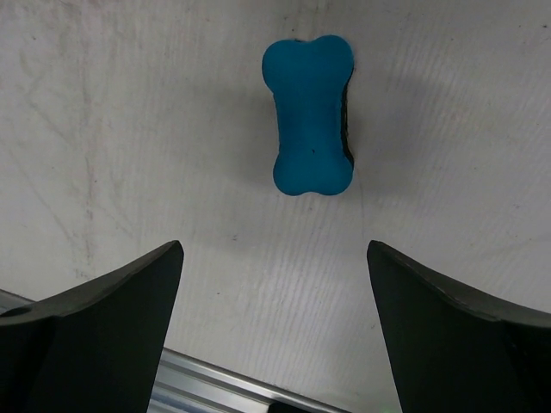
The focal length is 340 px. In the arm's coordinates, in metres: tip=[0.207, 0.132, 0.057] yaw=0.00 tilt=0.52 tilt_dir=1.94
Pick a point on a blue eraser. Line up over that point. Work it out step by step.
Blue eraser: at (306, 75)
Where the gripper would land: (291, 207)
Error right in the picture ≈ 0.009 m
Error up in the picture ≈ 0.072 m
Picture right, in the arm's axes = (cos(yaw), sin(yaw)) = (cos(0.00), sin(0.00)) = (1.000, 0.000)
Picture up, in the arm's axes = (-sin(yaw), cos(yaw)) = (0.000, 1.000)
Move = error right × picture right + error up × picture up = 0.009 × (1.000, 0.000) + 0.072 × (0.000, 1.000) = (0.009, 0.072) m
Target = tip + move = (0.207, 0.132) + (0.009, 0.072) = (0.216, 0.204) m
Distance to move = √(0.009² + 0.072²) = 0.073 m
Lined up already (within 0.02 m)? 0.073 ≥ 0.02, so no
